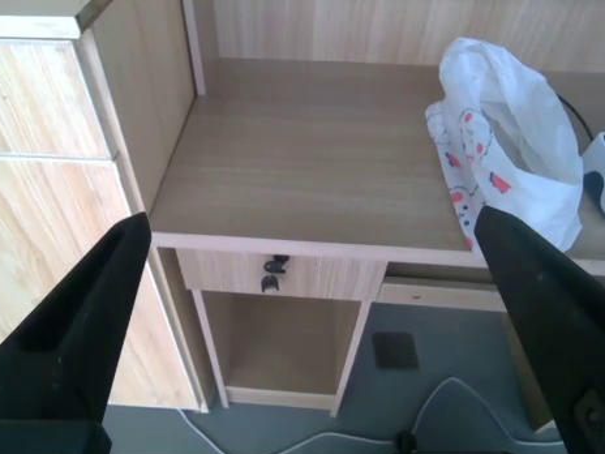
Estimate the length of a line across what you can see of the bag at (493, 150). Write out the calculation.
Physical size ≈ 15.6 cm
Edge pixels: (442, 168), (571, 124)
Size in pixels = √((571 - 442)² + (168 - 124)²) = 136 px
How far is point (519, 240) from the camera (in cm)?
10.9
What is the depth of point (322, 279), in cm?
55.6
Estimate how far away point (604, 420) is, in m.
0.079
